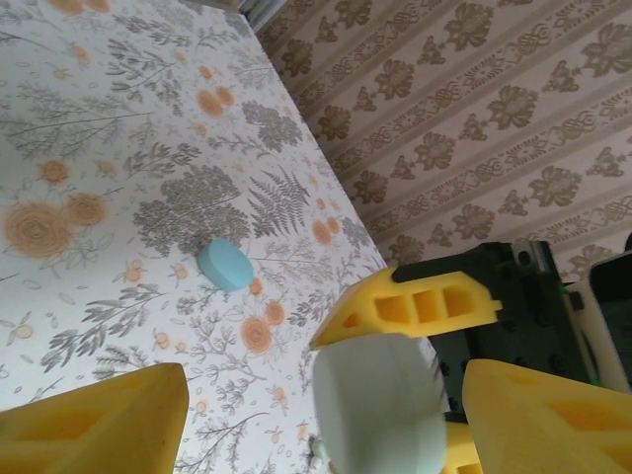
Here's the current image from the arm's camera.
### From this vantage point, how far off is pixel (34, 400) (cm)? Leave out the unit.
25.4

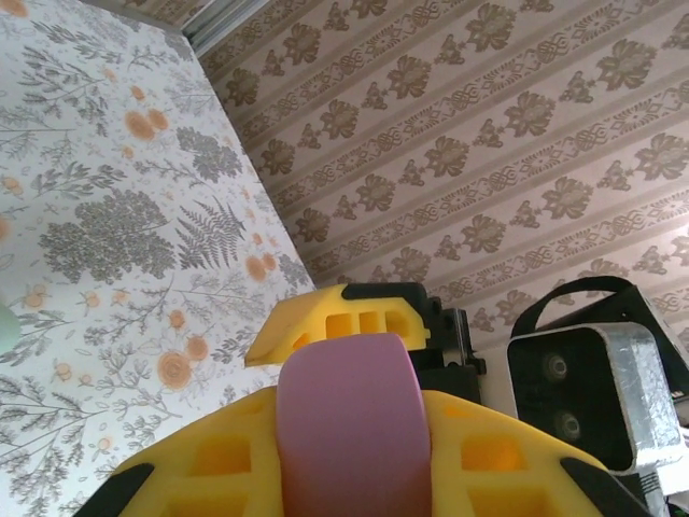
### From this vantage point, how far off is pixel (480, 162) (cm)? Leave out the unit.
66.8

